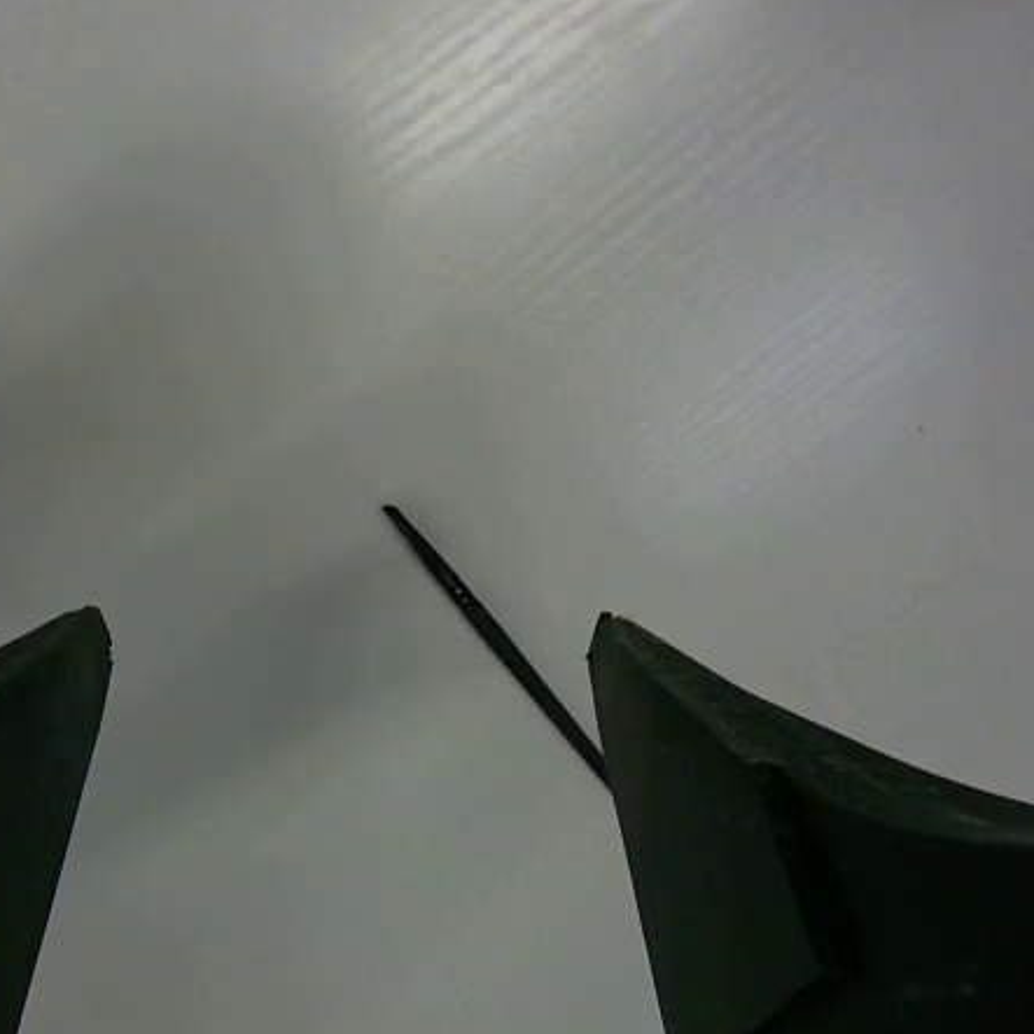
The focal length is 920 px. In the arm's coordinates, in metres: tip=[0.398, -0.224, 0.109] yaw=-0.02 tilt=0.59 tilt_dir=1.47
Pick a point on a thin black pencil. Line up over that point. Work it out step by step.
Thin black pencil: at (495, 638)
Where the gripper would land: (341, 482)
Offset right in the picture: about 0.043 m
Offset up in the picture: about -0.046 m
Picture right, in the arm's axes = (cos(yaw), sin(yaw)) = (cos(-0.02), sin(-0.02)) = (1.000, -0.020)
Picture up, in the arm's axes = (-sin(yaw), cos(yaw)) = (0.020, 1.000)
Move = offset right * picture right + offset up * picture up = 0.043 * (1.000, -0.020) + (-0.046) * (0.020, 1.000) = (0.042, -0.047) m
Goal = tip + move = (0.398, -0.224) + (0.042, -0.047) = (0.440, -0.271) m
Length of the move = sqrt(0.042^2 + (-0.047)^2) = 0.063 m
Already lined up (within 0.02 m)? 0.063 >= 0.02, so no
